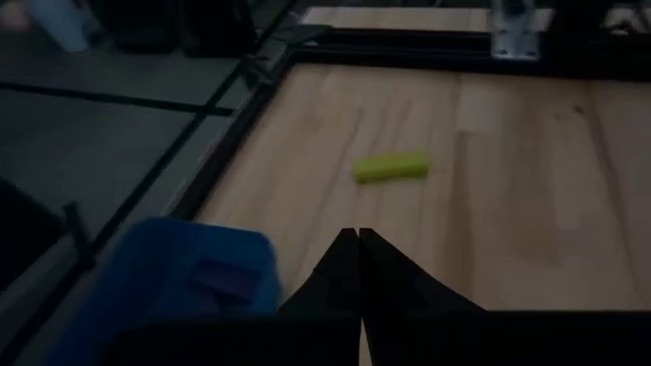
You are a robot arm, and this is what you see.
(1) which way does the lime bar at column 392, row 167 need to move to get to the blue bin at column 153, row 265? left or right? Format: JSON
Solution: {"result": "left"}
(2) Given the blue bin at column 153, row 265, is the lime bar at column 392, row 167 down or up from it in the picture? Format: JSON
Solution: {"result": "up"}
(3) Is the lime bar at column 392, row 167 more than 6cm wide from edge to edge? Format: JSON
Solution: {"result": false}
